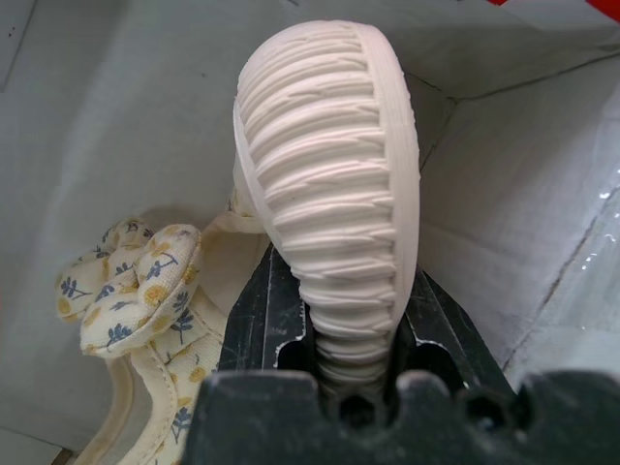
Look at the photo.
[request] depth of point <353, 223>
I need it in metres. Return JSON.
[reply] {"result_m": 0.06}
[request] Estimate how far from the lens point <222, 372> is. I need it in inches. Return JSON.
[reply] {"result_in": 2}
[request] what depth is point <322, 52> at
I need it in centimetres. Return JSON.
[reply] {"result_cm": 6}
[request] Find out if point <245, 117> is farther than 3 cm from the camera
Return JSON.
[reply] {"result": true}
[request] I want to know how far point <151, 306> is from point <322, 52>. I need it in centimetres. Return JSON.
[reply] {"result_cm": 8}
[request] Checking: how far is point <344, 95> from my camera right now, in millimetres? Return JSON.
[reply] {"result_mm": 62}
